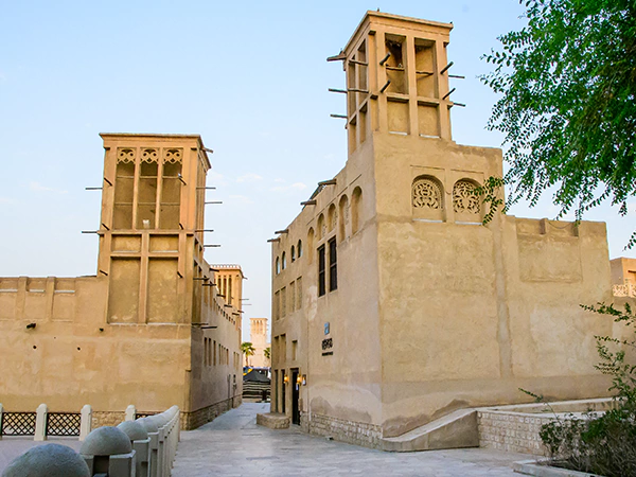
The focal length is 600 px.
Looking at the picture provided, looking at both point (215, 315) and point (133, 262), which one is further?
point (215, 315)

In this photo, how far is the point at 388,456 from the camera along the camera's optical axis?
45.2 feet

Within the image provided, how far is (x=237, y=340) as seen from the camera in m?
48.0

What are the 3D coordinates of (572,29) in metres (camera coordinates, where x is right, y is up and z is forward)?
(3.48, 2.86, 8.20)

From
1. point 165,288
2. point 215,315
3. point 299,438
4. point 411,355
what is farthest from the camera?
point 215,315

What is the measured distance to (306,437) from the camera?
803 inches

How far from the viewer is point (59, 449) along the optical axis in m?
4.38

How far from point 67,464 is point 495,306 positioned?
14.0m

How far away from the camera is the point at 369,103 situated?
58.2 ft

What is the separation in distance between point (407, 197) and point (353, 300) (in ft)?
11.6

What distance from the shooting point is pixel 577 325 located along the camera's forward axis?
1748 cm

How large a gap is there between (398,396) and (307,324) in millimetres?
8134

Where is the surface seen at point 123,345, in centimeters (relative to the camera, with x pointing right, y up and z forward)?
(-739, -405, 2283)

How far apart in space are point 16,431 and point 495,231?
55.7 ft

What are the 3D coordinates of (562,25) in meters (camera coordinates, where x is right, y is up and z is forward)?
(3.39, 2.95, 8.34)

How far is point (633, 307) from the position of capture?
63.5ft

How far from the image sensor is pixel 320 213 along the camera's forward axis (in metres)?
22.2

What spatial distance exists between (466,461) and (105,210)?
17.7m

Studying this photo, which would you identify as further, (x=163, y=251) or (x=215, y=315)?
(x=215, y=315)

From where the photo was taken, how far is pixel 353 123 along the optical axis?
19.4 m

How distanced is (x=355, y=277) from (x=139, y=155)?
11.8 m

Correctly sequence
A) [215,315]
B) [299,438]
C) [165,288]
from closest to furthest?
1. [299,438]
2. [165,288]
3. [215,315]

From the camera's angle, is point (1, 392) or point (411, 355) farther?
point (1, 392)
